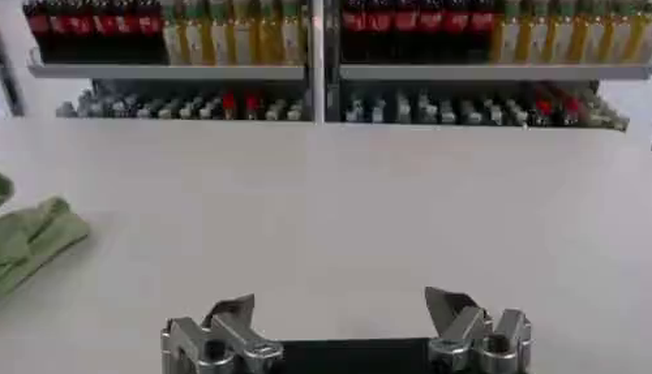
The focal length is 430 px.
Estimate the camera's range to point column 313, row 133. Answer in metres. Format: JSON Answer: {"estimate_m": 0.611}
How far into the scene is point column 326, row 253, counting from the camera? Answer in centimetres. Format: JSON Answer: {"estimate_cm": 35.8}
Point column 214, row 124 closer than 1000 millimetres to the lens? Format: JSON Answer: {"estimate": true}
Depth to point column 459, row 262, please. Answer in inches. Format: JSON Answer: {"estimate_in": 13.5}
